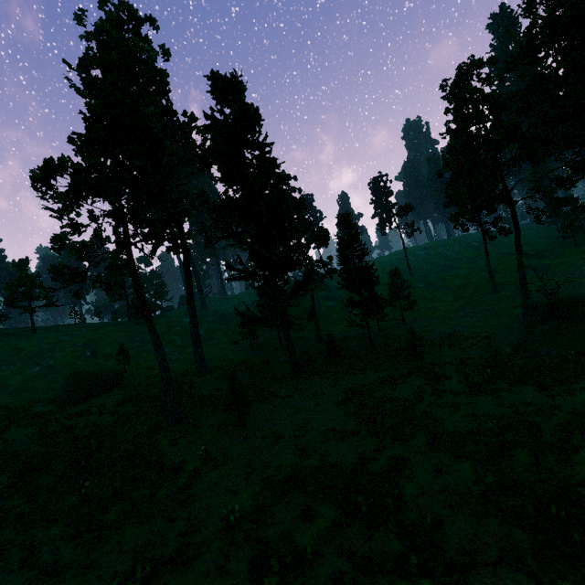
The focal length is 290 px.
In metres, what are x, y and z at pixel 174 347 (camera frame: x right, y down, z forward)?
(-19.78, 9.24, 48.88)

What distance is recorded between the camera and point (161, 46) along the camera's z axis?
111 ft

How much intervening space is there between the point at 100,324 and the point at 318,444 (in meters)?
58.6

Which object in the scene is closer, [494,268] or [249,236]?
[249,236]

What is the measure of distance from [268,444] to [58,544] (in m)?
9.80

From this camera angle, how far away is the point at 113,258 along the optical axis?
205 ft

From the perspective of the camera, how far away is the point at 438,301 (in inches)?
2068

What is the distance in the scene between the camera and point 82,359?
39250mm

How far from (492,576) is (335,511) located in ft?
16.5

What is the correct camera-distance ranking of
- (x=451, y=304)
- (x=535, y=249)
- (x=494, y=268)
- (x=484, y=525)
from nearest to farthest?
(x=484, y=525)
(x=451, y=304)
(x=494, y=268)
(x=535, y=249)

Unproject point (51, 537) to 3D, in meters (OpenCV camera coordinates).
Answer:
(-9.71, 9.86, 11.80)

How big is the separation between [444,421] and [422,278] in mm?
52440

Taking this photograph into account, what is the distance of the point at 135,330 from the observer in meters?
53.4

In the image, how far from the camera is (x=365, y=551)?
30.9 feet

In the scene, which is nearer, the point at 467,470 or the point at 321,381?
the point at 467,470

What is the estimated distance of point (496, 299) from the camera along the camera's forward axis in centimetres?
4366

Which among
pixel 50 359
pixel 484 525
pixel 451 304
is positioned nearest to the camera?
pixel 484 525

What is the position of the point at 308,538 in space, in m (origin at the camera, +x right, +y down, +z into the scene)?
(0.56, 8.65, 10.27)

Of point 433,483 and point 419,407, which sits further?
point 419,407

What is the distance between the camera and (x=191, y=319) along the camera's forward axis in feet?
111

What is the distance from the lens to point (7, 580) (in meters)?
9.89

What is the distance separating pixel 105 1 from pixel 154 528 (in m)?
46.6

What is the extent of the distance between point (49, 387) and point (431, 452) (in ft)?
126
